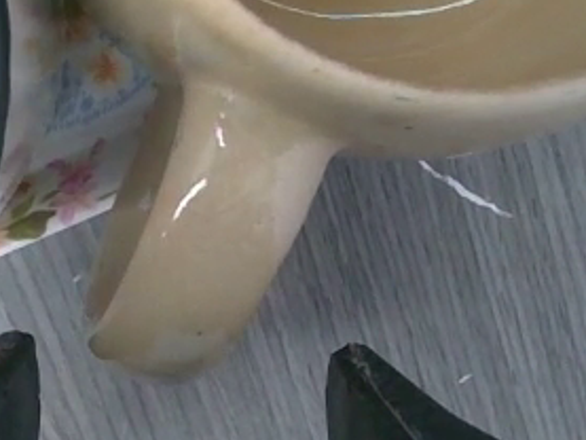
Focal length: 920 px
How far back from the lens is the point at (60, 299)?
184mm
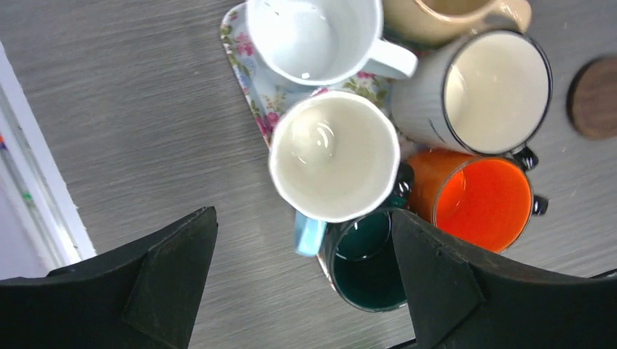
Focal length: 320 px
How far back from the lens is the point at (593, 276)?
389mm
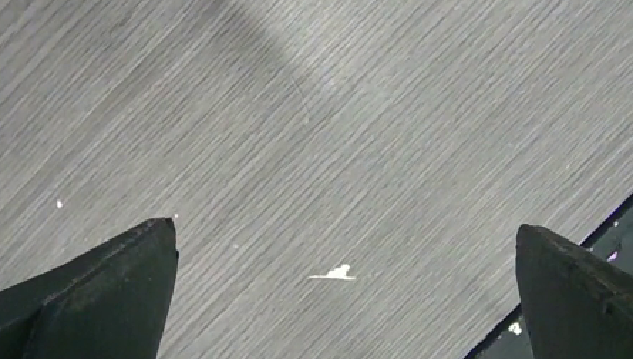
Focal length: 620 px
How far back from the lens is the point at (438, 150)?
288mm
